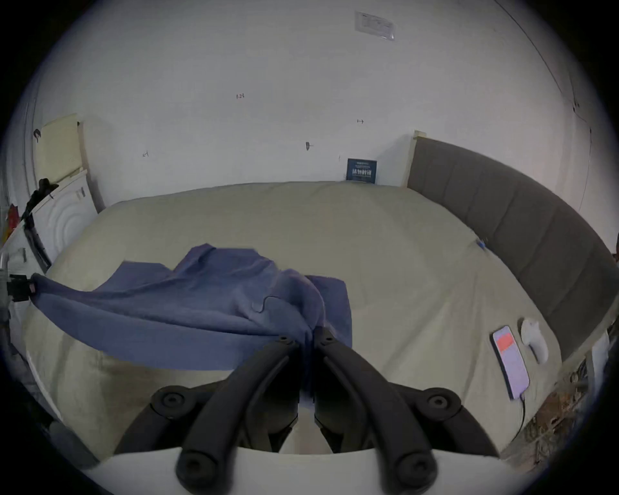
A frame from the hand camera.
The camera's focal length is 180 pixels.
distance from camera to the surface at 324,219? about 0.547 m
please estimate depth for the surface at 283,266 about 0.379 m
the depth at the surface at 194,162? about 0.805 m
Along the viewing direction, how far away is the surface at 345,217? about 0.564 m
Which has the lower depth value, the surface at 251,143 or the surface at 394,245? the surface at 394,245
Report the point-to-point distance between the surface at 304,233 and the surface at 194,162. about 0.818 m
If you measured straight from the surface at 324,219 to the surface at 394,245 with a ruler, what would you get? about 0.216 m
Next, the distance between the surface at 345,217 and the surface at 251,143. about 0.644 m
